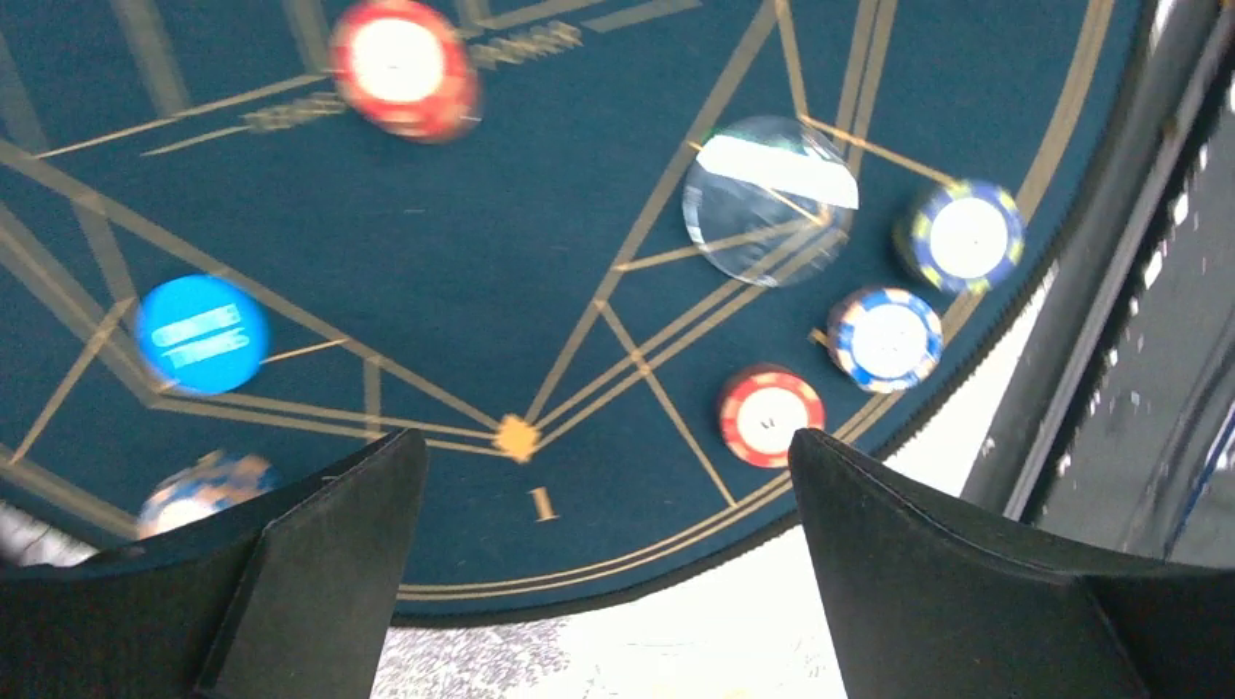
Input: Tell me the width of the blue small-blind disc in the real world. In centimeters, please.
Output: 5.4 centimeters
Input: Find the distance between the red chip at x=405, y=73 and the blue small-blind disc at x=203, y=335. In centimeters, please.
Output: 14.2 centimeters
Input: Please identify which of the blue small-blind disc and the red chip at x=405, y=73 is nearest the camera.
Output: the red chip
